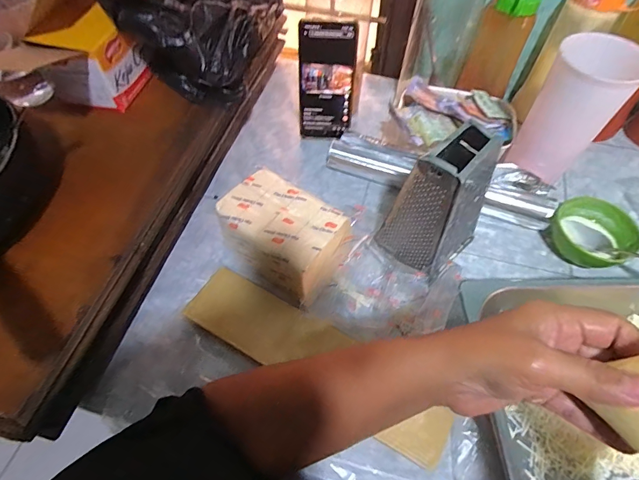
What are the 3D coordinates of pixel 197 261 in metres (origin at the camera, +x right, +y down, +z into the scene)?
(-0.153, 0.026, 0.470)

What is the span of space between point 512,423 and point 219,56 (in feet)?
1.74

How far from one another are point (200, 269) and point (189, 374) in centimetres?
12.8

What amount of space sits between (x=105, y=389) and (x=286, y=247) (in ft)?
0.78

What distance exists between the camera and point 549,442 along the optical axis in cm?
36.1

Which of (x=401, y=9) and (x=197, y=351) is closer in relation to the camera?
(x=197, y=351)

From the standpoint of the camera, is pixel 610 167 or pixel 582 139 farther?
pixel 610 167

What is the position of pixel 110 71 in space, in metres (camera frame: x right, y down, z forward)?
(-0.259, -0.209, 0.467)

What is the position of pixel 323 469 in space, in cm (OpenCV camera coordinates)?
(0.4, 21.3, 35.1)

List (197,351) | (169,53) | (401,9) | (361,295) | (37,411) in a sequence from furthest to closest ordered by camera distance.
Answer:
(401,9) > (169,53) > (361,295) > (197,351) > (37,411)

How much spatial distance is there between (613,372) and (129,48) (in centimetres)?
58.2

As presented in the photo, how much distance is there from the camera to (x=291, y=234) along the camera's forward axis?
0.40 m

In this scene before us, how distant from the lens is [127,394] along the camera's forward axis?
38.4 centimetres

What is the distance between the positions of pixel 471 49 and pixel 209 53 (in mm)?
390

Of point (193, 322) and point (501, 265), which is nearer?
point (193, 322)

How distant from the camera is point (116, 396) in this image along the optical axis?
1.255 feet

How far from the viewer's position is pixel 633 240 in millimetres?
450

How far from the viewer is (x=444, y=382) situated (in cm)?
23.5

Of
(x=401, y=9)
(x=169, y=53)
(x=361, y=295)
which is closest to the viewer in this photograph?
(x=361, y=295)

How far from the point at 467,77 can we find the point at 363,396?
21.19 inches

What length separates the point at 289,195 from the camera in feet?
1.43

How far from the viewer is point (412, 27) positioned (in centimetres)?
55.7

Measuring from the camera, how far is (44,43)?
1.496ft
